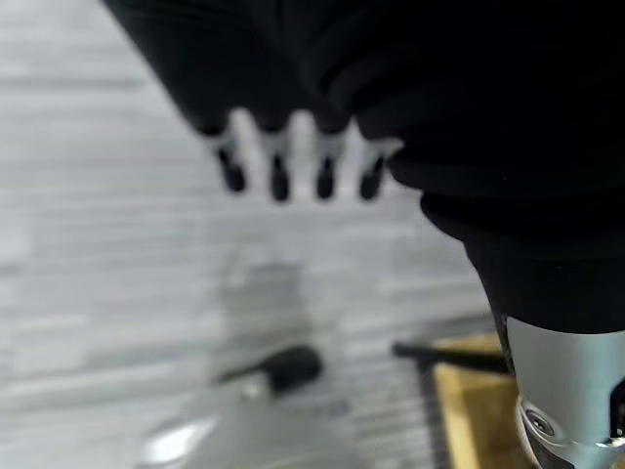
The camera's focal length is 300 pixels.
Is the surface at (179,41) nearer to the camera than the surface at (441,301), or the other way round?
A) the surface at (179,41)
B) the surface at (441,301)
A
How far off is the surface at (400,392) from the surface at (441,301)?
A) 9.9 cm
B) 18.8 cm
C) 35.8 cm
B
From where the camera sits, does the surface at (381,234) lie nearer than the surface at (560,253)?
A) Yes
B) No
B
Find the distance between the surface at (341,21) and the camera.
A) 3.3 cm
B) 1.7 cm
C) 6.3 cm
C
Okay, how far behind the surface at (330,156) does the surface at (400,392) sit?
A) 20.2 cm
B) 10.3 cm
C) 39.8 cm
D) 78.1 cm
C
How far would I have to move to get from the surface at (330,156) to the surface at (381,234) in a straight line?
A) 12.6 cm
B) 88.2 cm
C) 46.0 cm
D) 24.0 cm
C
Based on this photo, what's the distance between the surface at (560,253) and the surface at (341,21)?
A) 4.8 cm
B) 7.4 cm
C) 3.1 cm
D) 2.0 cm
B
